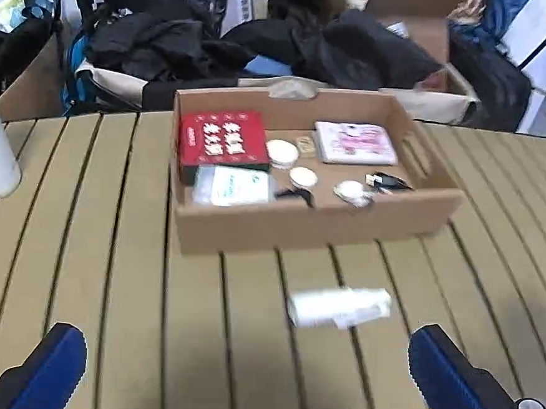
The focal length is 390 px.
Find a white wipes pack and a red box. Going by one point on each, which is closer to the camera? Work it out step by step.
White wipes pack: pixel (233, 187), depth ≈ 39.5 cm
Red box: pixel (224, 138), depth ≈ 46.9 cm
Comparison: 39.5 < 46.9
Answer: white wipes pack
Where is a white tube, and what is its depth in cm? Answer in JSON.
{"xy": [339, 306], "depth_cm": 33.8}
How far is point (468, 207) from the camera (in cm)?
46.8
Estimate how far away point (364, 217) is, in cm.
38.0
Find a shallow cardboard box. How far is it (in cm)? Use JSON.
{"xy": [311, 225], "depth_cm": 37.8}
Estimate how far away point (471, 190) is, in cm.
49.4
